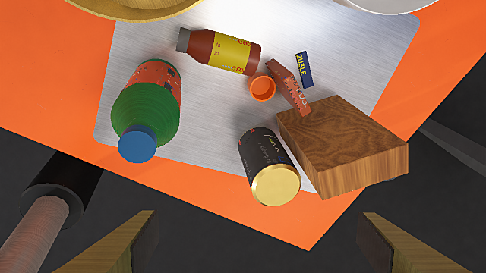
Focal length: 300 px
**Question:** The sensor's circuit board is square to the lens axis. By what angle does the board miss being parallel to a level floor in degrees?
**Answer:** 27°

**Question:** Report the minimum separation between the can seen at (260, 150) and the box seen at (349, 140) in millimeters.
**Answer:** 7 millimetres

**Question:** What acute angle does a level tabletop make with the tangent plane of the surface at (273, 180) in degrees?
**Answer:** 0°

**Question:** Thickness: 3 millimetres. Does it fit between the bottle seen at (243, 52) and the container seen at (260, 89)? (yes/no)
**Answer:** yes

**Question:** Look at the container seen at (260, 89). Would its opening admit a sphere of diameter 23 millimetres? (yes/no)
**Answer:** yes

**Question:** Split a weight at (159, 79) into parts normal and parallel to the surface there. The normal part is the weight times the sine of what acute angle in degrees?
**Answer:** 0°

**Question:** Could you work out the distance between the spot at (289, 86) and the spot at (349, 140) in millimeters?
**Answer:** 95 millimetres

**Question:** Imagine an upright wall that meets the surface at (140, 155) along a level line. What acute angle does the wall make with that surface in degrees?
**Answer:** 90°

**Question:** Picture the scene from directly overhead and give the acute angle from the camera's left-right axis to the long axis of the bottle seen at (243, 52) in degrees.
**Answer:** 17°

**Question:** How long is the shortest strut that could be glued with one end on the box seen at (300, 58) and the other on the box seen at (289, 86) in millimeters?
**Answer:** 20 millimetres

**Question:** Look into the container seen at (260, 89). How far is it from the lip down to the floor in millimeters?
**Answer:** 22 millimetres

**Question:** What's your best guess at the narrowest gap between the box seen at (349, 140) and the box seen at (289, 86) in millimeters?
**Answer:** 26 millimetres

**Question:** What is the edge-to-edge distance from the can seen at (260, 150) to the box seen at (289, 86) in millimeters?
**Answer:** 57 millimetres

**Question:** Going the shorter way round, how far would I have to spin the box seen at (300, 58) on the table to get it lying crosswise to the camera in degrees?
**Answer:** 72°

